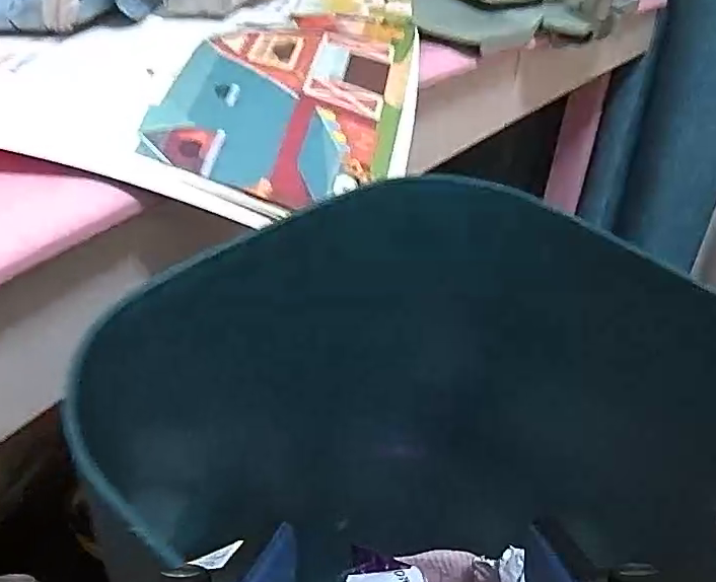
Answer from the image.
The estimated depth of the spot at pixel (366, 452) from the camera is 13.9in.
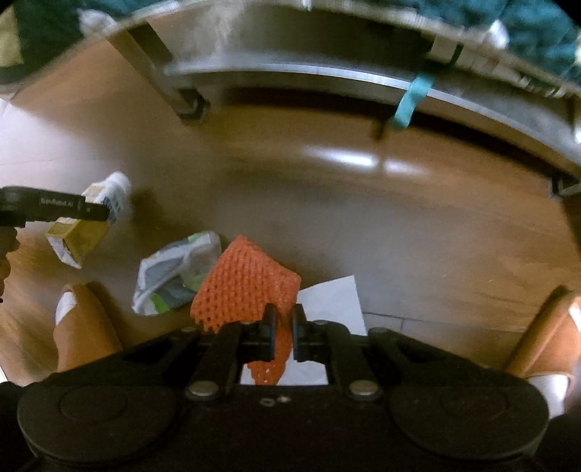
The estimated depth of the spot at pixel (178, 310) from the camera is 11.9in.
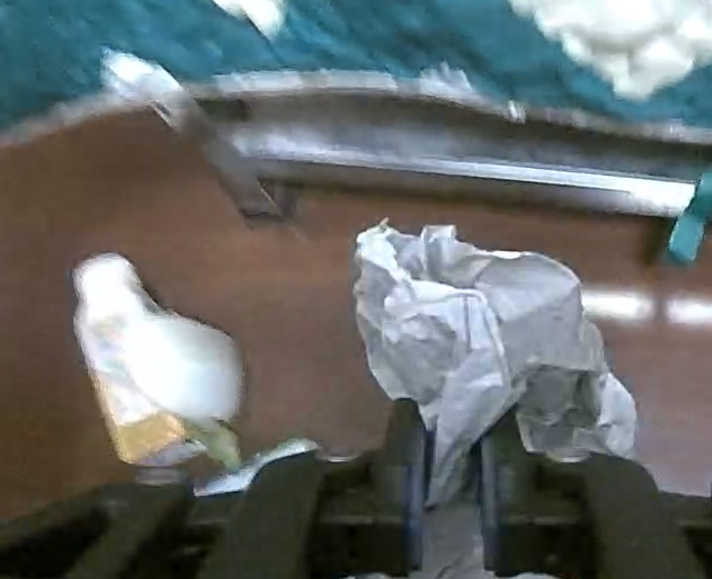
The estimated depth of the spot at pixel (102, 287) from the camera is 19.5in.
